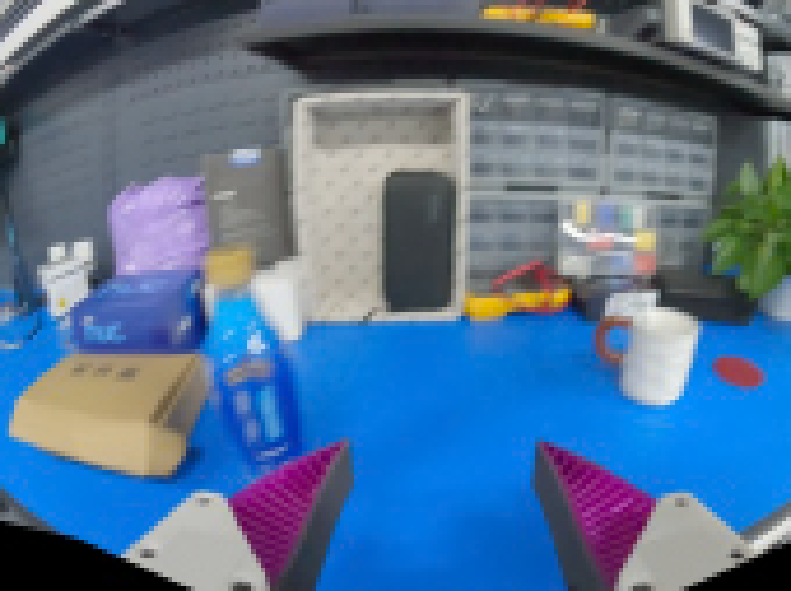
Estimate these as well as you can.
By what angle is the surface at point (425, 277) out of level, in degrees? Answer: 88
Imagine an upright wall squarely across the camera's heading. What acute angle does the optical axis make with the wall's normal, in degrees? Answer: 22
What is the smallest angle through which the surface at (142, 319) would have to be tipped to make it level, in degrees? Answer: 83
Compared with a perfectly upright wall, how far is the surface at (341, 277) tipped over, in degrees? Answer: 2
